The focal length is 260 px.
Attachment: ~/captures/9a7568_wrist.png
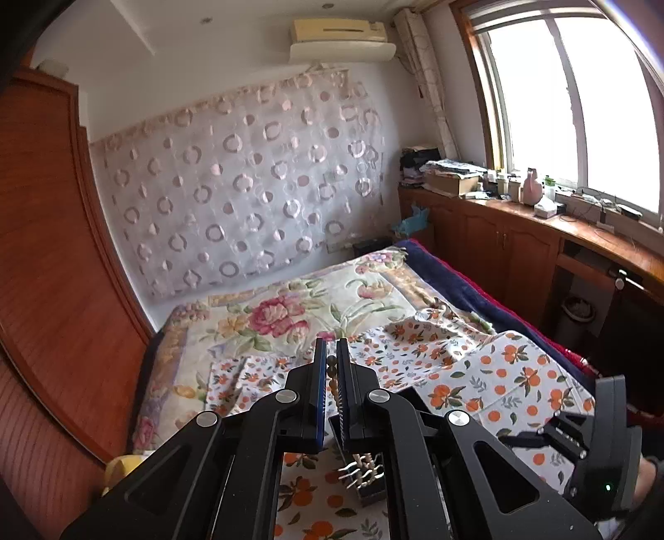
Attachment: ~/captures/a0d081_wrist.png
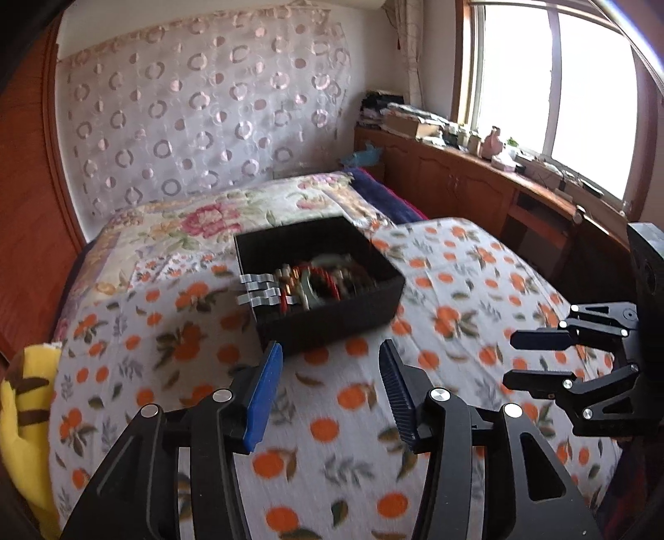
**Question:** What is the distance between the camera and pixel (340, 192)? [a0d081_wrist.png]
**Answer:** 1.193 meters.

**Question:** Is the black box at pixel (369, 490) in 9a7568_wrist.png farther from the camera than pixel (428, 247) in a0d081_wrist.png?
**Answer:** No.

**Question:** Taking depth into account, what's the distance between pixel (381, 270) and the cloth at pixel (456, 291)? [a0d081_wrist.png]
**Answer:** 0.116 meters.

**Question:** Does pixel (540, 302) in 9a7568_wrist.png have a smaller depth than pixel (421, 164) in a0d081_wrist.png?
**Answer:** Yes.

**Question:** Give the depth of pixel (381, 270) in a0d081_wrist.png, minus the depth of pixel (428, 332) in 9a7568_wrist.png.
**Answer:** -0.562 meters.

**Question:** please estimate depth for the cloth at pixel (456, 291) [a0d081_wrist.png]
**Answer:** 0.283 meters.

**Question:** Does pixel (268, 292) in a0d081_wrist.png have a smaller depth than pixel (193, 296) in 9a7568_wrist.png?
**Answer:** Yes.

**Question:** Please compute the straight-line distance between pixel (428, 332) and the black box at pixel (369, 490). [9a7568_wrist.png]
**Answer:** 0.650 meters.

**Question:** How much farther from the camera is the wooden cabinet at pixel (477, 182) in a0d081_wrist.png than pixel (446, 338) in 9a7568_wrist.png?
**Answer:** 0.434 meters.

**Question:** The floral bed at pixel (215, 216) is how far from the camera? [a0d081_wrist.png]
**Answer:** 0.990 meters.

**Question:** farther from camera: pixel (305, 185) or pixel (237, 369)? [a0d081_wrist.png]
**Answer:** Pixel (305, 185).

